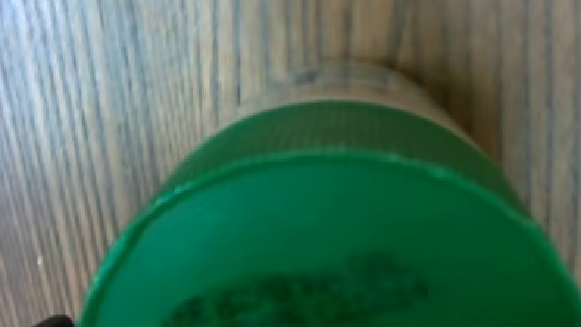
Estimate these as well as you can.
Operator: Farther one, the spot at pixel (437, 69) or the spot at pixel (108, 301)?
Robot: the spot at pixel (437, 69)
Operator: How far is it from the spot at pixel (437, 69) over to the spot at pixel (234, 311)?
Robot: approx. 3.6 inches
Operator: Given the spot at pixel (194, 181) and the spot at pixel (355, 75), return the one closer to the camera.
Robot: the spot at pixel (194, 181)
